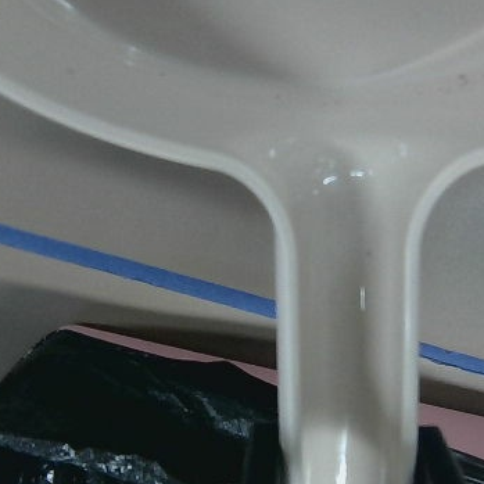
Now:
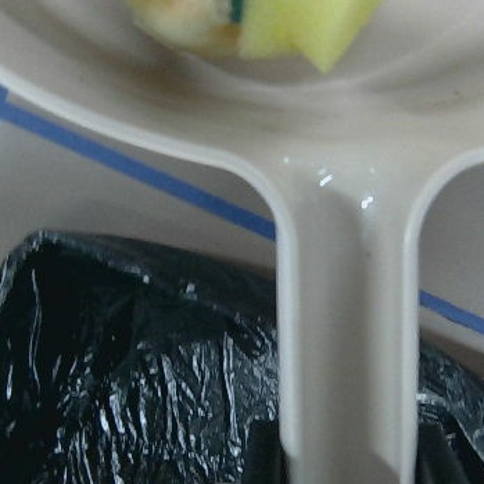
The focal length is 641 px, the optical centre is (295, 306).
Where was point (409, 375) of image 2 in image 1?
moved
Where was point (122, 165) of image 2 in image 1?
[40, 245]
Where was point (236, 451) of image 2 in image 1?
out of view
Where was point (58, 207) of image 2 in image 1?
out of view
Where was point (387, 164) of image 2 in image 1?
moved
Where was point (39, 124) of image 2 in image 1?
out of view
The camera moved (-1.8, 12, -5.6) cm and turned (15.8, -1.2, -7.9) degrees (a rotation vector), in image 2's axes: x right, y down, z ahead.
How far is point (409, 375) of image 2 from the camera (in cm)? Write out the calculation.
In image 1: it moved, so can't triangulate
Estimated depth ≈ 13.9 cm
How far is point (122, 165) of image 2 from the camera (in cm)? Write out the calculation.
In image 1: (40, 245)
Lens distortion: small
With the camera's turn undone = (40, 245) rotated by (-15.8, 1.2, 7.9) degrees = (53, 389)
Parallax in y = 389 − 165 = 224 px
Pixels from centre = 389 − 306 = 83 px
Depth = (focal length × move down − pixels from centre × move ahead) / parallax = (641 × 12 − 83 × (-5.6)) / 224 = (7692 − (-464.8)) / 224 = 8156.8 / 224 = 36.4 cm
